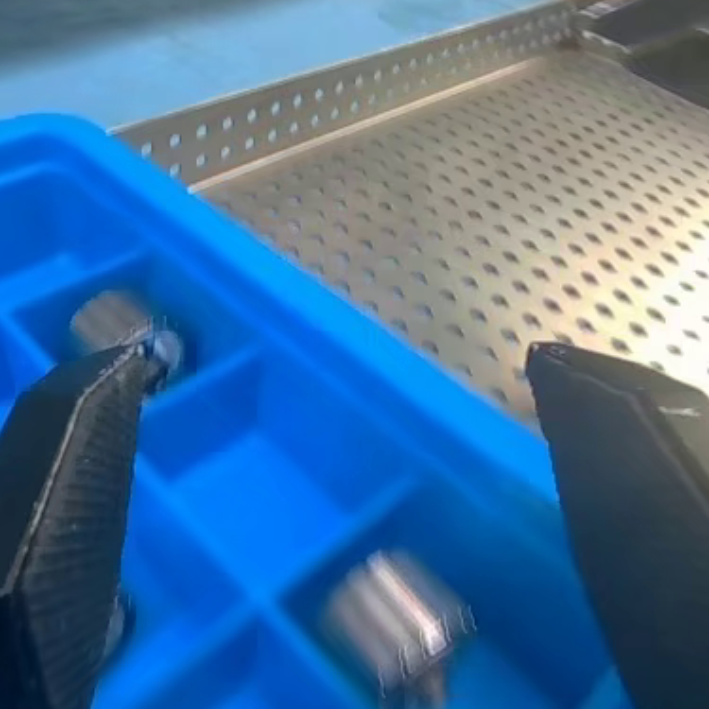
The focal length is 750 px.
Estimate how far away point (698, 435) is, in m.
0.07
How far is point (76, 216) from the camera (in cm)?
26.9
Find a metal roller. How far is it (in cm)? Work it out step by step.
Location: (394, 617)
Opposite edges: (361, 564), (447, 691)
Span in pixels = √((447 - 361)² + (691 - 564)²) = 153 px
Physical span ≈ 3.2 cm
Distance from the camera = focal length × physical span / span in pixels = 750 × 3.2 / 153 = 15.7 cm
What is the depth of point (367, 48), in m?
0.50
